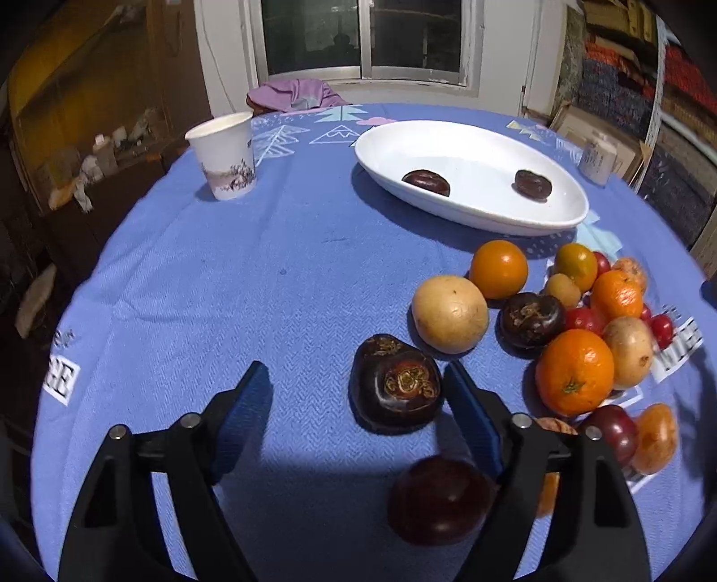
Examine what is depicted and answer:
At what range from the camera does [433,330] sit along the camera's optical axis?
0.131m

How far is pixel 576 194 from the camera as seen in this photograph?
21.1cm

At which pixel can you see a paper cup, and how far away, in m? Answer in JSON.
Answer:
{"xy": [224, 154], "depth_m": 0.222}

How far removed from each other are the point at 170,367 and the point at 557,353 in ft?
0.695

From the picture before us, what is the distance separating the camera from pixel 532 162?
0.275 m

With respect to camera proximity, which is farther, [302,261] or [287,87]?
[287,87]

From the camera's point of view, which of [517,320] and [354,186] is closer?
[517,320]

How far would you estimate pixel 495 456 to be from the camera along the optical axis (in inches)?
2.38

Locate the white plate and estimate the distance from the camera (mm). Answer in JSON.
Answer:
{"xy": [492, 224], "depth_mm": 173}

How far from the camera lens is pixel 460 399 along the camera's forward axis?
9.3 cm

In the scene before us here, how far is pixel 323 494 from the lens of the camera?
0.319ft

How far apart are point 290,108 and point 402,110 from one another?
661 millimetres

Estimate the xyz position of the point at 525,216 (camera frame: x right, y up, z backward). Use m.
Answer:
(0.158, 0.073, -0.211)

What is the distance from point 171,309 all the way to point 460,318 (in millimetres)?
184

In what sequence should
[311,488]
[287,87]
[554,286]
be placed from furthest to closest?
[287,87] > [554,286] > [311,488]

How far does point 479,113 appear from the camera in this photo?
50.1cm

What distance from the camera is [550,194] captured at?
0.735 ft

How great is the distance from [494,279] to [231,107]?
149.7 centimetres

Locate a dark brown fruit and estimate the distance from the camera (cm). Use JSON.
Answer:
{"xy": [396, 385], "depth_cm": 11.0}

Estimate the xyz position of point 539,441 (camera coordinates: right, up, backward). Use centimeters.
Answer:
(5.3, -4.2, -5.8)
